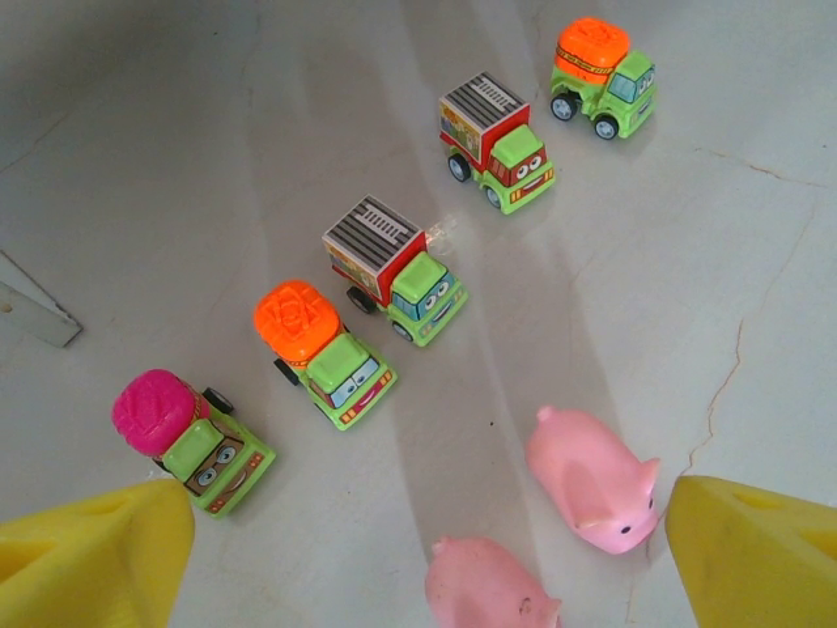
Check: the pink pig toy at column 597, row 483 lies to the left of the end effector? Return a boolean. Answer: False
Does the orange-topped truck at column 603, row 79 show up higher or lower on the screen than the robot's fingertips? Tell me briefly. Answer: In the photo, the orange-topped truck at column 603, row 79 appears higher than the robot's fingertips.
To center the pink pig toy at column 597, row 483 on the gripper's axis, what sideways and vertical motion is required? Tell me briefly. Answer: You'd move 5.1 centimeters right and 4.0 centimeters down.
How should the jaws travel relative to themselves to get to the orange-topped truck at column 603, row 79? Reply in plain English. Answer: 7.8 centimeters right, 6.8 centimeters up and 17.9 centimeters forward in the gripper frame.
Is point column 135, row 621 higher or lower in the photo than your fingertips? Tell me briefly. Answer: Point column 135, row 621 is lower in the photo.
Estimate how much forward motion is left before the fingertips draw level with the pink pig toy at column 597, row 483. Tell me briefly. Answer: Something like 4.7 centimeters.
